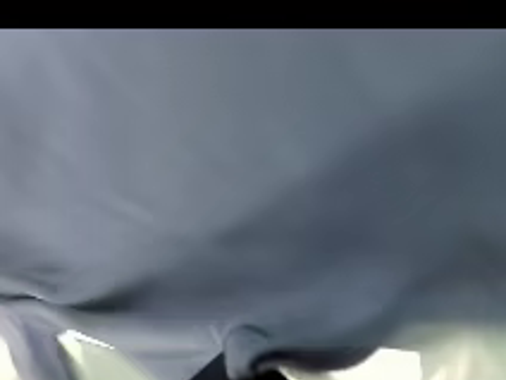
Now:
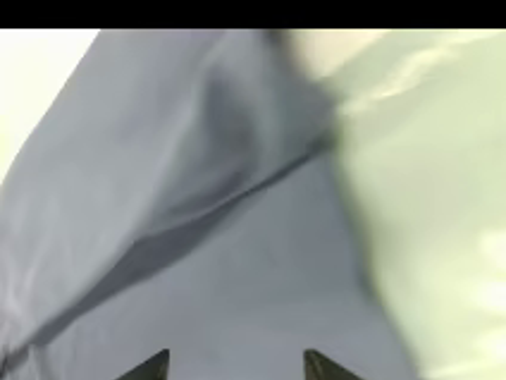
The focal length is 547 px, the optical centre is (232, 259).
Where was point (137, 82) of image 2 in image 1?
out of view
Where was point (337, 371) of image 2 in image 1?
on the gripper
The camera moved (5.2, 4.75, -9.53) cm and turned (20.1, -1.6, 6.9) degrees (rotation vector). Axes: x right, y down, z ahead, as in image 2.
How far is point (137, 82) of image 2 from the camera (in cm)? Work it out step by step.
Match in image 1: out of view, so can't triangulate
Estimated depth ≈ 32.1 cm
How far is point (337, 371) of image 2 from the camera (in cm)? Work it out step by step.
Match in image 1: it moves with the camera, so can't triangulate
Estimated depth ≈ 17.3 cm
